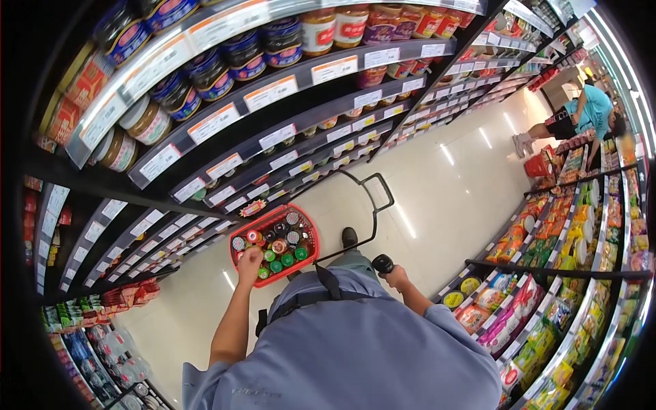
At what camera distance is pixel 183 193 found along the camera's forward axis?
429 millimetres

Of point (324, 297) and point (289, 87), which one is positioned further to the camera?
point (324, 297)

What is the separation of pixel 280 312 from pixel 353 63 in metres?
0.519

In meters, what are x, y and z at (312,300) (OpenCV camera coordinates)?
(-0.059, 0.188, 0.377)

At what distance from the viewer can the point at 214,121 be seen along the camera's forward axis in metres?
0.293

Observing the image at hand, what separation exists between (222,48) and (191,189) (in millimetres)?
374

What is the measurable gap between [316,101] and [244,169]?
0.328m

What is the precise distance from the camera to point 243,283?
490 millimetres

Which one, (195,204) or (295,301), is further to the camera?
(195,204)

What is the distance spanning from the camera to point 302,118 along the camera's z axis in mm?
481

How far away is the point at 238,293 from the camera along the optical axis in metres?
0.461

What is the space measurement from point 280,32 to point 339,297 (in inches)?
18.65

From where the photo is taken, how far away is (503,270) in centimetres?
103.1

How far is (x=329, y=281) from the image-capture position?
15.80 inches

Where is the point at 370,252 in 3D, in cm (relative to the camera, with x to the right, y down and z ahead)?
(19.0, 32.9, 139.8)

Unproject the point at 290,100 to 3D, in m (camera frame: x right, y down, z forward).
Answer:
(-0.112, -0.224, 0.403)

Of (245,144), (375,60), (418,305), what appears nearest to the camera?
(375,60)

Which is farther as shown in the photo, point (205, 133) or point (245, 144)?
point (245, 144)

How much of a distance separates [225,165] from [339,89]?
336 mm

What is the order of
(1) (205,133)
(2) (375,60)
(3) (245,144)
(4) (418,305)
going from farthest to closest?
(4) (418,305)
(3) (245,144)
(2) (375,60)
(1) (205,133)

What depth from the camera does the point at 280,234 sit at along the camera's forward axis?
1107 mm

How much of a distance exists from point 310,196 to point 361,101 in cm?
96.1

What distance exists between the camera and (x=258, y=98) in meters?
0.310
